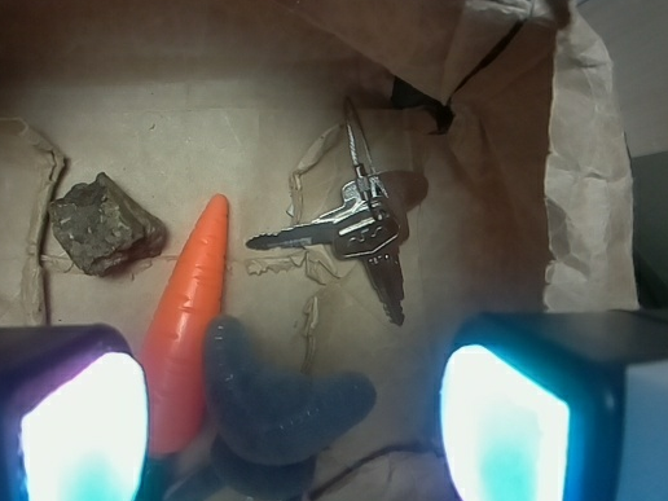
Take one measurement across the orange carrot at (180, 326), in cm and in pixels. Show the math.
True size ~ 8.7 cm
Edges: (160, 454), (199, 217)
Apparent size = sqrt((199 - 160)**2 + (454 - 217)**2) = 240 px
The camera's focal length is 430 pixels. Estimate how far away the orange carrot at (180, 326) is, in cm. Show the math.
Distance = focal length * true size / apparent size = 430 * 8.7 / 240 = 15.6 cm
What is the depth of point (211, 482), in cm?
15.4
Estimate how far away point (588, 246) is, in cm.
8.5
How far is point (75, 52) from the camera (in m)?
0.161
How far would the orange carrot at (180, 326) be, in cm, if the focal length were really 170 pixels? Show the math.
Distance = focal length * true size / apparent size = 170 * 8.7 / 240 = 6.2 cm
